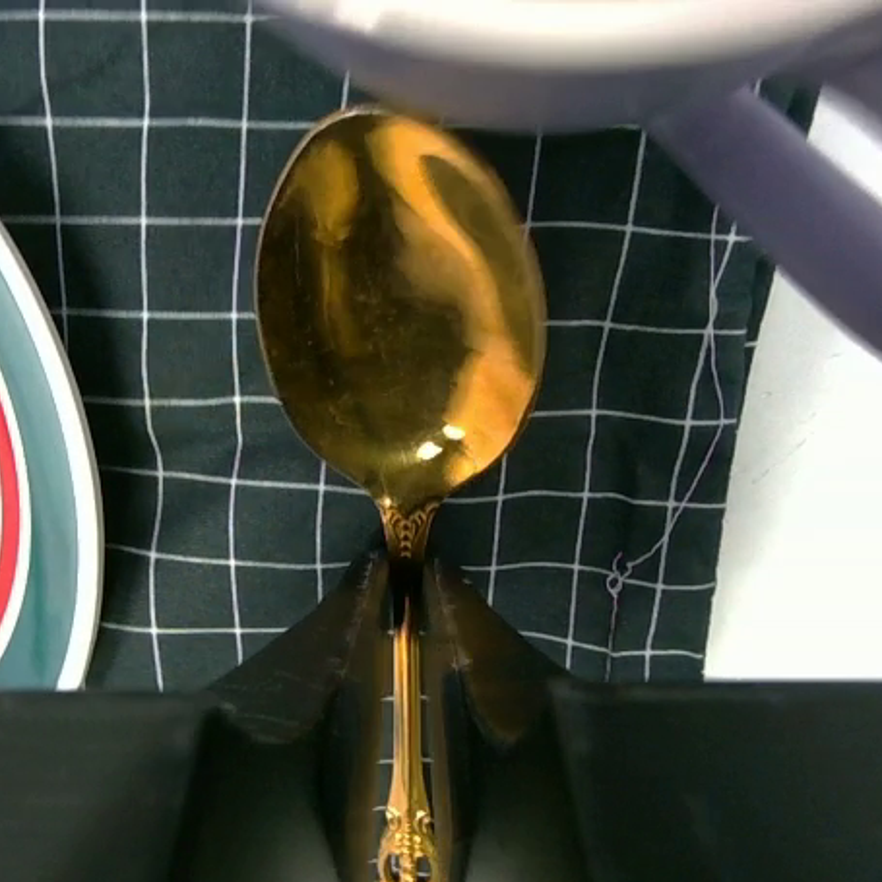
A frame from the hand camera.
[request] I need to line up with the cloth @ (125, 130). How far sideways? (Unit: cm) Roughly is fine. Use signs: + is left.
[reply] 5
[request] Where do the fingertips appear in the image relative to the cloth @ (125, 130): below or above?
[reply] below
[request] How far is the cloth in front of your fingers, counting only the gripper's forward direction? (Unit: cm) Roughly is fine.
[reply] 5
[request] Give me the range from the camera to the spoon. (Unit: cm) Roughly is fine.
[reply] 12
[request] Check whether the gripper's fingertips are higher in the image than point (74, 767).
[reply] yes
